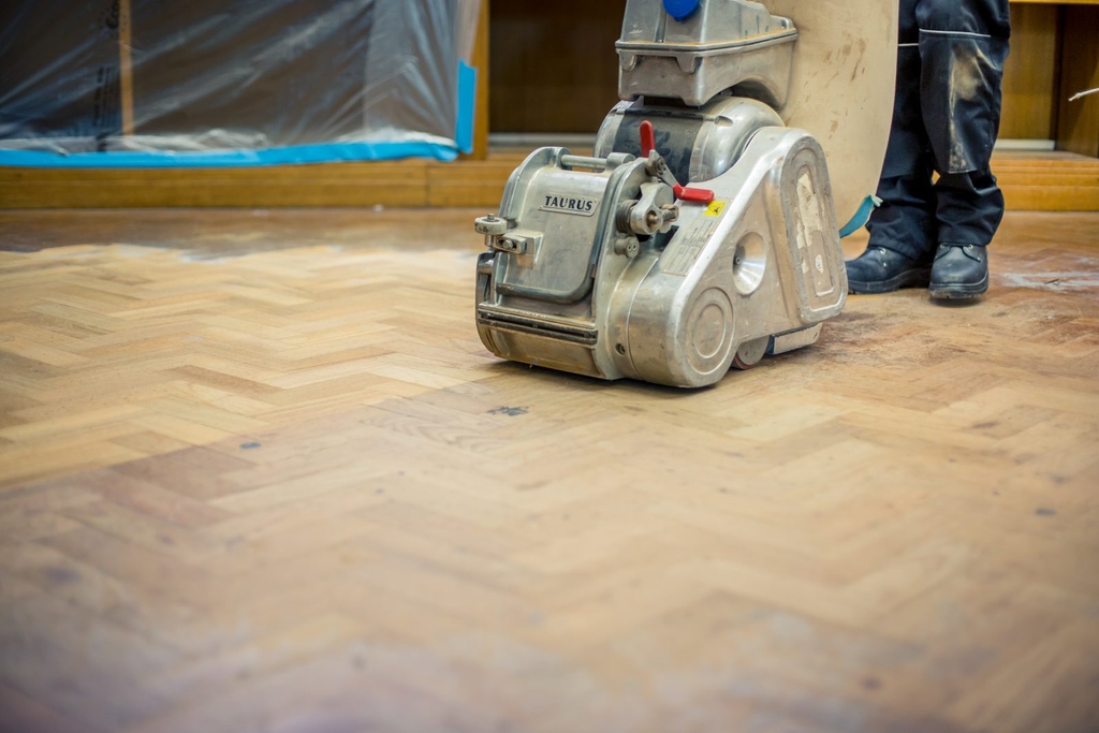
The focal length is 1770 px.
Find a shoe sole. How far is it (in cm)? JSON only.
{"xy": [891, 282], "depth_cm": 403.3}
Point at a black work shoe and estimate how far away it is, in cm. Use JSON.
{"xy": [884, 272], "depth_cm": 402.6}
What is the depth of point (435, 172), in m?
5.256
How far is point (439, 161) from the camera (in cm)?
527.7
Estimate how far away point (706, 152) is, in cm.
333.9
